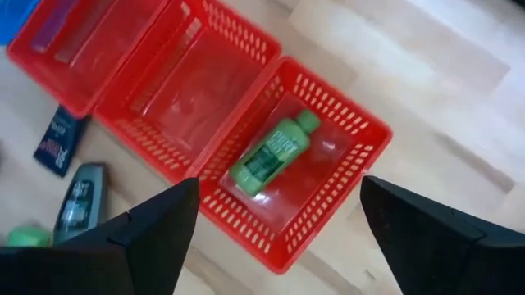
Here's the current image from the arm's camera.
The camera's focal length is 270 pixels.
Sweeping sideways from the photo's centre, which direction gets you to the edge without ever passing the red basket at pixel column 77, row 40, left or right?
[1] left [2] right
2
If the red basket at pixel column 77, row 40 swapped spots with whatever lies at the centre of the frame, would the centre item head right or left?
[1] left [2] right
1
